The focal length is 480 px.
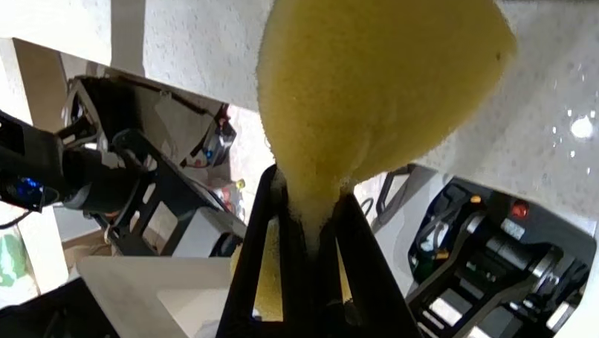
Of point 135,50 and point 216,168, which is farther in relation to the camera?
point 216,168

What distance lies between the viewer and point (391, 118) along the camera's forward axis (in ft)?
0.330

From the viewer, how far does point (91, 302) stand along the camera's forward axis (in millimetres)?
292

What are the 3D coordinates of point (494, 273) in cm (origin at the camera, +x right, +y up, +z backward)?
(37.4, -20.2, -94.6)

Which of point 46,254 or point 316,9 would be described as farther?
point 46,254

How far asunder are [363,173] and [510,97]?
0.619 ft

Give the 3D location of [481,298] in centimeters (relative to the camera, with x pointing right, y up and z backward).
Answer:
(33.7, -24.2, -91.3)

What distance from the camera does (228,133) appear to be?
171.4cm

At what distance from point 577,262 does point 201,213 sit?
0.694 m

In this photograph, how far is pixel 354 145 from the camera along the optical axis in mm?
100

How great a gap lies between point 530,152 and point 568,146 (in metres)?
0.018

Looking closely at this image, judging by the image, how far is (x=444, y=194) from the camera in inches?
40.67

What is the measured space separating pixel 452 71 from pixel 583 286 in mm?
930

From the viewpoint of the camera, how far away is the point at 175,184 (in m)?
0.606

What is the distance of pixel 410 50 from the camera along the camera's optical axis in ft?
0.324

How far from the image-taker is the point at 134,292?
32.0 cm

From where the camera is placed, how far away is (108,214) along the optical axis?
0.619 m

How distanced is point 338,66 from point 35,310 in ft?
0.892

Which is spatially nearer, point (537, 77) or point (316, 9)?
point (316, 9)

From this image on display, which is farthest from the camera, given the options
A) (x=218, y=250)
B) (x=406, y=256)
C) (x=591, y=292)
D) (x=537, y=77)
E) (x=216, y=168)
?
(x=216, y=168)

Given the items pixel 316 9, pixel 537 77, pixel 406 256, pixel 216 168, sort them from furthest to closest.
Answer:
pixel 216 168
pixel 406 256
pixel 537 77
pixel 316 9

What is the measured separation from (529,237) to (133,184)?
0.713 metres

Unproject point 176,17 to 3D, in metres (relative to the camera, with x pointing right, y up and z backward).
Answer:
(-0.123, 0.150, -0.474)
